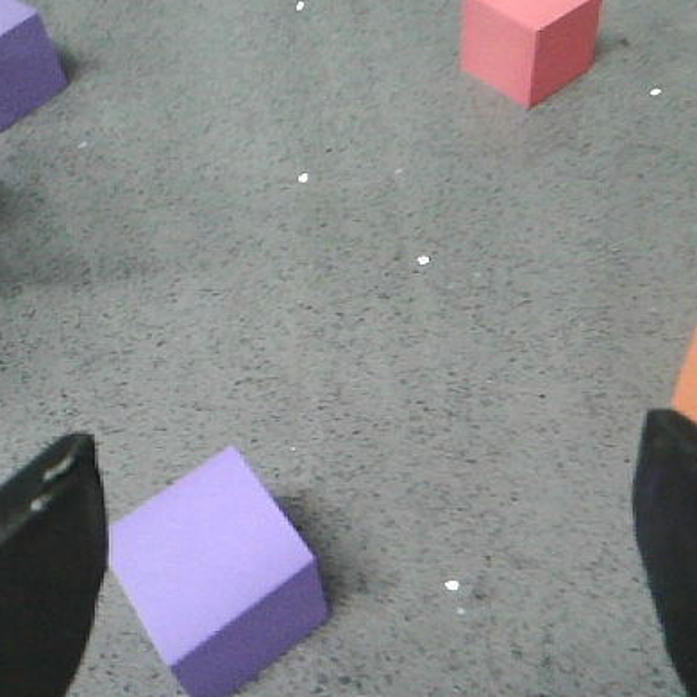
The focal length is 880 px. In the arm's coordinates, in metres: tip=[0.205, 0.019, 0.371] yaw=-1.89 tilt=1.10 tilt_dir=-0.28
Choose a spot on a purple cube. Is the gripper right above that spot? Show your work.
Purple cube: pixel (218, 569)
Going straight down, the gripper lands: below the picture
Gap right in the picture ≈ -0.074 m
Gap up in the picture ≈ 0.074 m
Picture right, in the arm's axes = (cos(yaw), sin(yaw)) = (cos(-1.89), sin(-1.89)) = (-0.314, -0.949)
Picture up, in the arm's axes = (-sin(yaw), cos(yaw)) = (0.949, -0.314)
Move = gap right · picture right + gap up · picture up = -0.074 · (-0.314, -0.949) + 0.074 · (0.949, -0.314) = (0.093, 0.047) m
Target = tip + move = (0.205, 0.019) + (0.093, 0.047) = (0.298, 0.066) m
Distance to move = √(0.093² + 0.047²) = 0.104 m
Lined up (within 0.02 m)? 0.104 ≥ 0.02, so no
